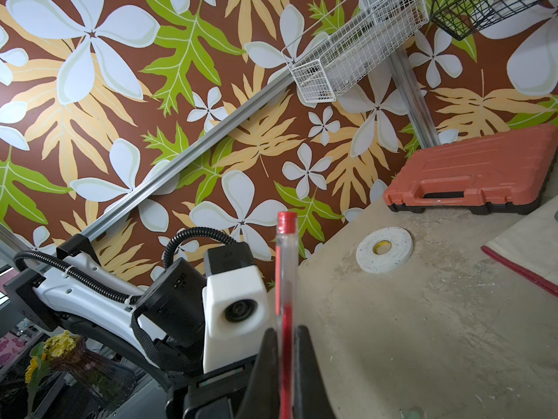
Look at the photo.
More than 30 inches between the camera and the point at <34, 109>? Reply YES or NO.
NO

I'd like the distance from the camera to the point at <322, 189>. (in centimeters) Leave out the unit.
69.5

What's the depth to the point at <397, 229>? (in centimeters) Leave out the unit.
52.6

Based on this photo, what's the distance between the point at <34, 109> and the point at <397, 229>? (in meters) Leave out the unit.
0.801

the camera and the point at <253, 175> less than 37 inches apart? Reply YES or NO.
YES

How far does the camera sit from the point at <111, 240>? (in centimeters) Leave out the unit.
57.7

